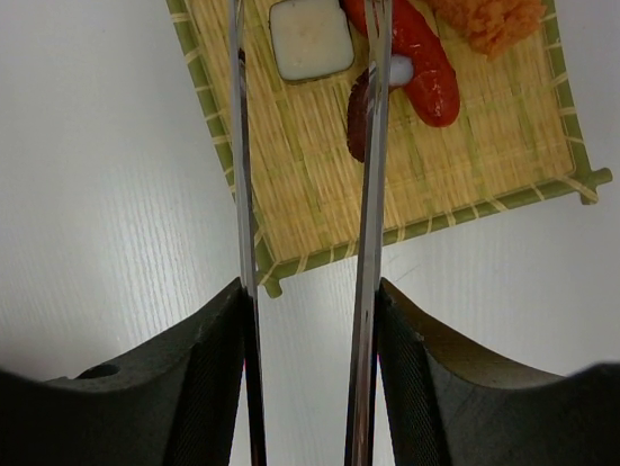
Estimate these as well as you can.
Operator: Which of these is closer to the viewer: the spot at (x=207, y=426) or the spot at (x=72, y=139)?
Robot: the spot at (x=207, y=426)
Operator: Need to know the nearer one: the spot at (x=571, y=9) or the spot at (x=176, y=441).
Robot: the spot at (x=176, y=441)
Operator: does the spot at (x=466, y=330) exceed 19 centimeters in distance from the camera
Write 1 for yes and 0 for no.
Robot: 1
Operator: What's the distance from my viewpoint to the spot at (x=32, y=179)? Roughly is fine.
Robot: about 27 centimeters
